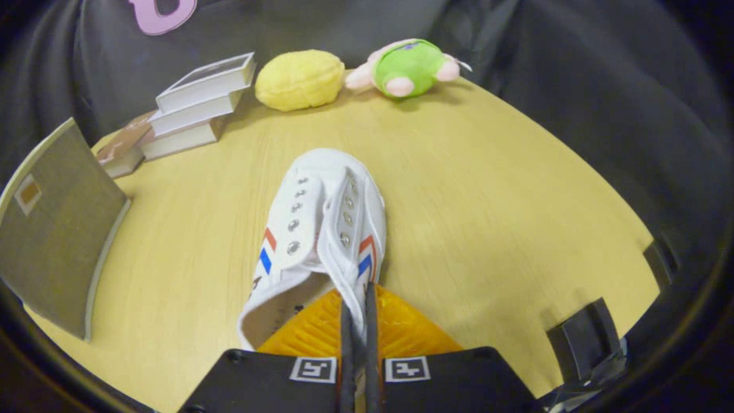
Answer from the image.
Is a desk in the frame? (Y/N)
Y
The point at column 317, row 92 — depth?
Around 0.40 meters
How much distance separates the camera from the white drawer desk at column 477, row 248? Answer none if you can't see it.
none
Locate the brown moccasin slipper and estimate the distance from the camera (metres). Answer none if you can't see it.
none
